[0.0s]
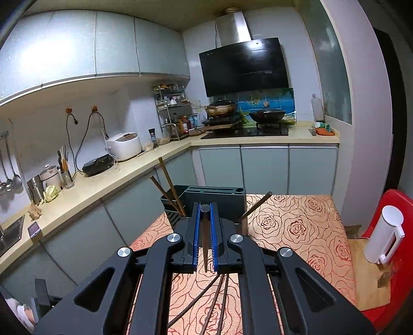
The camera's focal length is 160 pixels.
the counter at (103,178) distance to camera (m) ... 0.87
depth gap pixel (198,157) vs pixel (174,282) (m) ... 1.07
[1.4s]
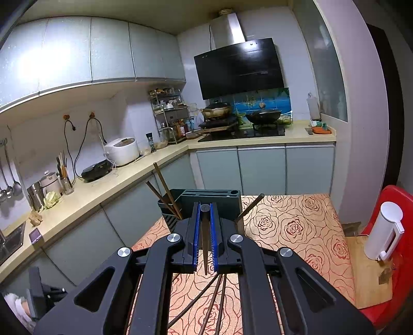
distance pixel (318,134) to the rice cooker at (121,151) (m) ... 1.48
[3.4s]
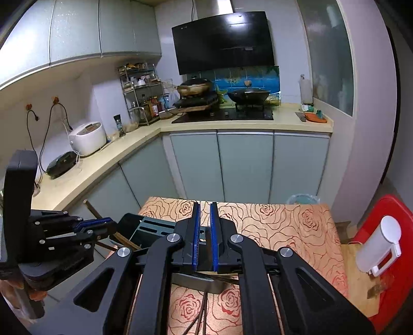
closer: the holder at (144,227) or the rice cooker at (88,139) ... holder
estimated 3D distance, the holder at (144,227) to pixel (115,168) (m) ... 0.67
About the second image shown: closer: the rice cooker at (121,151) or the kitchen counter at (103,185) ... kitchen counter
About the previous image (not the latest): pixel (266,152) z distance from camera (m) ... 1.08
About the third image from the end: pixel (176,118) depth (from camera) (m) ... 1.59
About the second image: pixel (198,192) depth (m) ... 0.41
